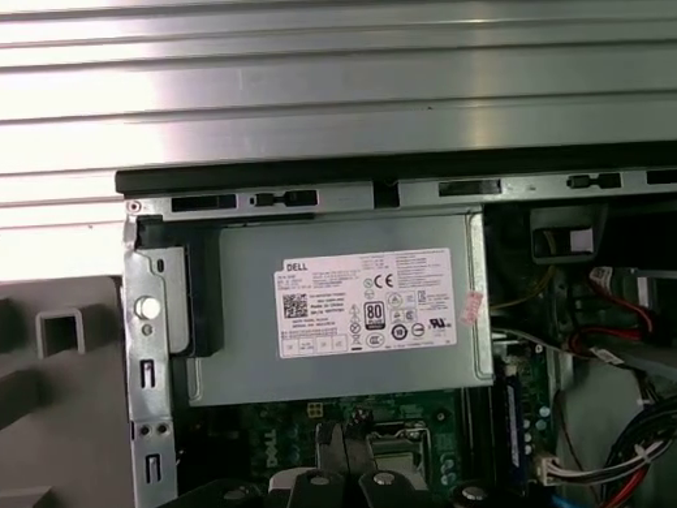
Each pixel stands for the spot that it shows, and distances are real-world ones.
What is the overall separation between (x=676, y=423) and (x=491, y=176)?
0.724ft

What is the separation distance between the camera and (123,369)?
0.36m

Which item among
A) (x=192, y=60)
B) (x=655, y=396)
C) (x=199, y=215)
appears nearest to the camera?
(x=199, y=215)

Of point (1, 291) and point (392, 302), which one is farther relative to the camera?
point (1, 291)

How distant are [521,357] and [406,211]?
203 millimetres

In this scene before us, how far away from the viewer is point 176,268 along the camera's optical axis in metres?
0.21

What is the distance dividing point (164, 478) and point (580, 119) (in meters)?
0.38

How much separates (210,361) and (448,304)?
10.6 cm

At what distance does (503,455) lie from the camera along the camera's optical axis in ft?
1.18

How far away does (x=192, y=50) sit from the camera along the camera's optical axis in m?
0.37

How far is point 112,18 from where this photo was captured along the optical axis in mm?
369

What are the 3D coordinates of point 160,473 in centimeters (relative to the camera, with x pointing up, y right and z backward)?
(-8.8, -7.1, -20.4)

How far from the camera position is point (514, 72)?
15.58 inches

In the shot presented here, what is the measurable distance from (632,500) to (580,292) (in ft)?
0.45

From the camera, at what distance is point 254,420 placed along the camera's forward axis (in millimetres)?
360

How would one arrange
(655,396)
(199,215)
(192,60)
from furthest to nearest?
(192,60)
(655,396)
(199,215)

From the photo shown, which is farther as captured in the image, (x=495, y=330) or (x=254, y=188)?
(x=495, y=330)

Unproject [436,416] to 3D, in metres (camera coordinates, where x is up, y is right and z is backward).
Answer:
(-0.115, 0.069, -0.371)

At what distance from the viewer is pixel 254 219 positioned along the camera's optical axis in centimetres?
21.7

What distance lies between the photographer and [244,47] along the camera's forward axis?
37.7 centimetres

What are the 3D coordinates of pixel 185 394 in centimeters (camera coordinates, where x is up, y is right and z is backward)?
(-5.9, -6.5, -21.6)

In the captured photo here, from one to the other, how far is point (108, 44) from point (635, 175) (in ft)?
1.16

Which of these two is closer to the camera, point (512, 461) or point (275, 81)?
point (512, 461)
